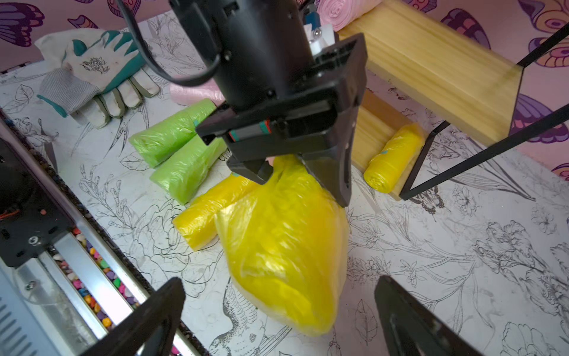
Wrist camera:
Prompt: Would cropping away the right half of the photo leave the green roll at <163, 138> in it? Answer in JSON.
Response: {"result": "yes"}

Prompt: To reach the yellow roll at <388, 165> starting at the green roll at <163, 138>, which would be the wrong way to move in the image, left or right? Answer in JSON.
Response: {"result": "left"}

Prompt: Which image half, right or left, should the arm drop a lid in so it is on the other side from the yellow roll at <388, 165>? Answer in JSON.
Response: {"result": "left"}

